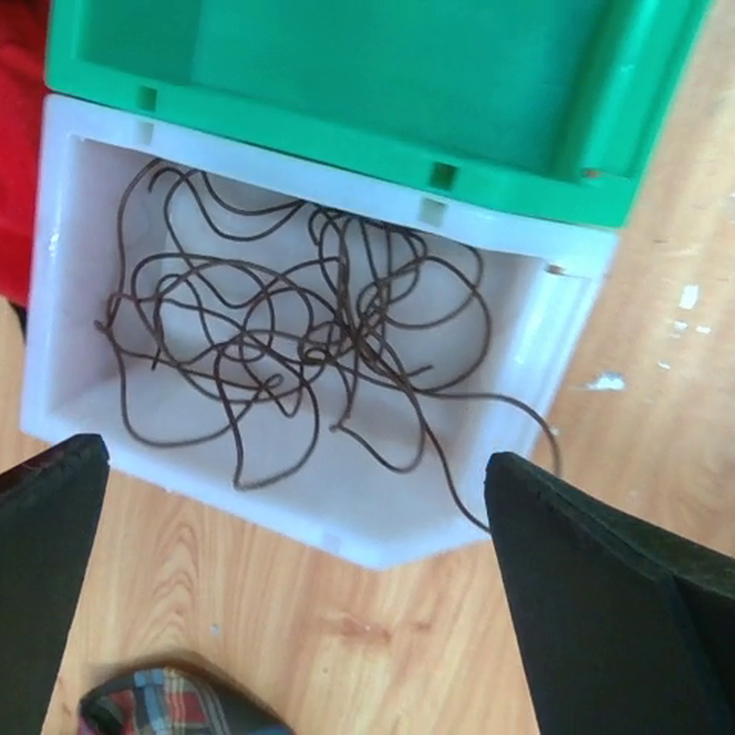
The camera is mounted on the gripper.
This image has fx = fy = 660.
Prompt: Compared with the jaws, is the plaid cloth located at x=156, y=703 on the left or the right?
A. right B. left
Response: B

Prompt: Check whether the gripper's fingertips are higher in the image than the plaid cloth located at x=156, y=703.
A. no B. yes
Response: B

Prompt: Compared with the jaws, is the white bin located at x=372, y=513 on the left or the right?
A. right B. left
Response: A

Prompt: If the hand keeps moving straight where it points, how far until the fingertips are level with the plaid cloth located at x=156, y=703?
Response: 0.010 m

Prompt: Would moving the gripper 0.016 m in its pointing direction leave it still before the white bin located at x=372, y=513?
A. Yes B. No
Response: A

